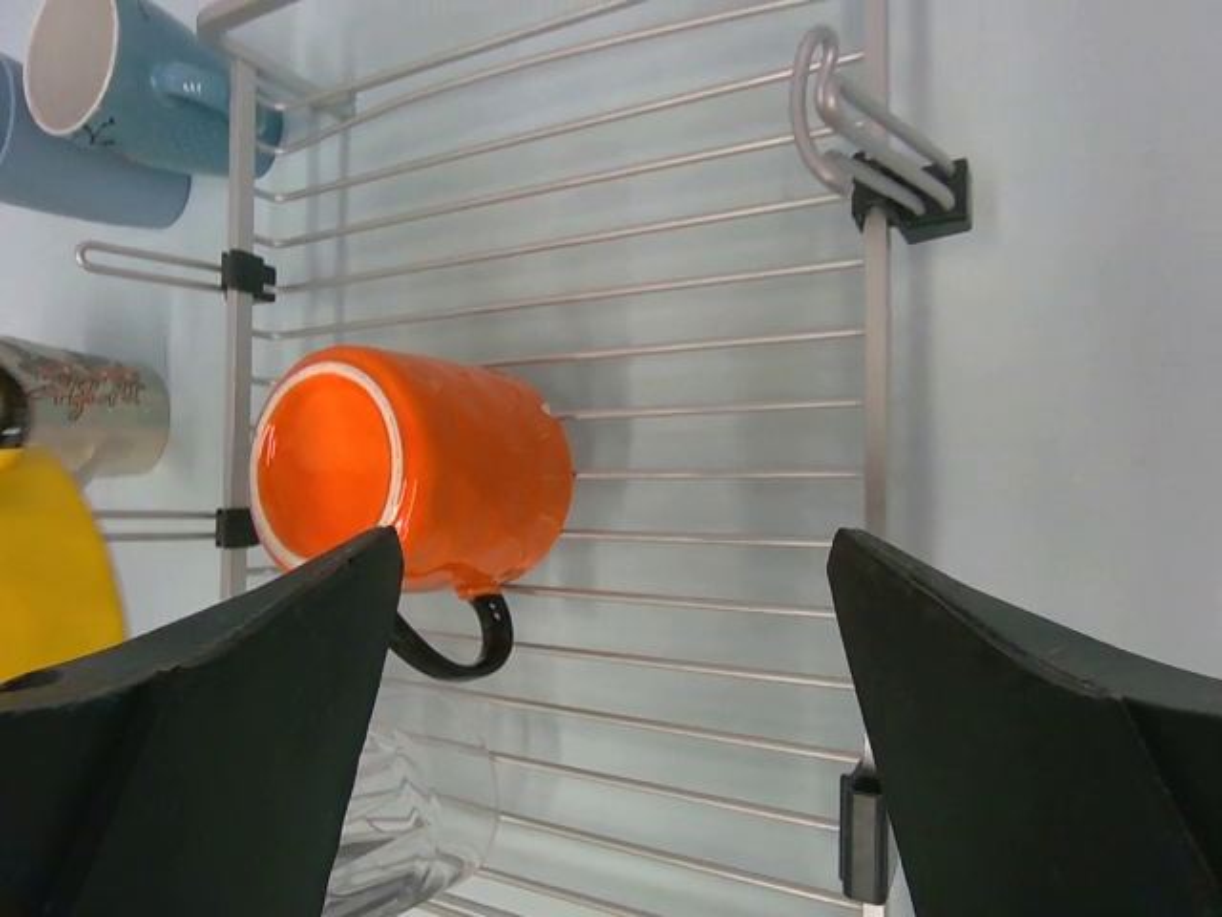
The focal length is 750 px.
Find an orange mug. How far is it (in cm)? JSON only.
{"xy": [443, 449], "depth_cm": 24.4}
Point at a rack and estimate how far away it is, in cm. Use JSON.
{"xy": [676, 726], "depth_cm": 31.6}
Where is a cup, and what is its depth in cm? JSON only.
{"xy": [100, 411], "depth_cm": 44.2}
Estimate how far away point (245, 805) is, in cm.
8.9
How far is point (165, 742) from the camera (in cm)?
7.4
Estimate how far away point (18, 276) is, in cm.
57.6
